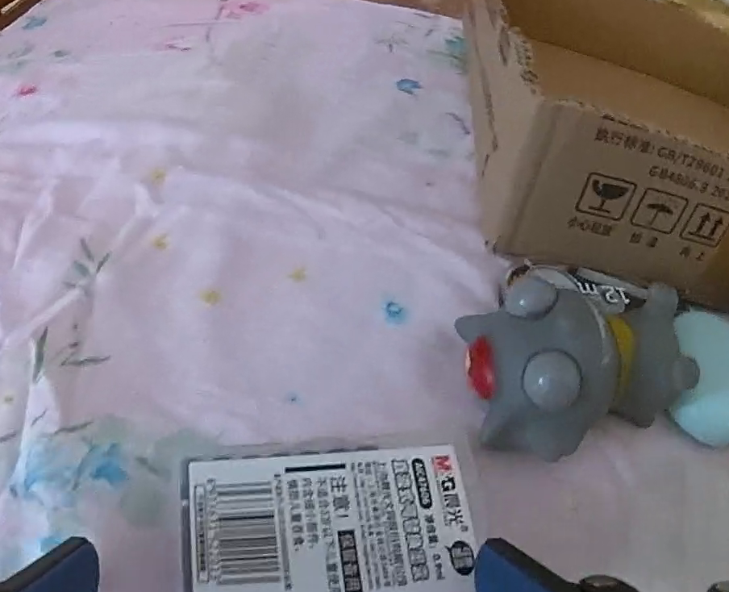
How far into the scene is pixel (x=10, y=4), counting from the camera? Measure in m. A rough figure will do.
0.46 m
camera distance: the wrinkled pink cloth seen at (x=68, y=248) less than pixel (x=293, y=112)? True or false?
true
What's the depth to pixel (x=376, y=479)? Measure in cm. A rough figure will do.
17 cm
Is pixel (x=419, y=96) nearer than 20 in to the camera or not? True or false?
true
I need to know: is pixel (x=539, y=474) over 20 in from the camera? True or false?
false
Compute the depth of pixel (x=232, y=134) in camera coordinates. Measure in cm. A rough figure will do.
27 cm
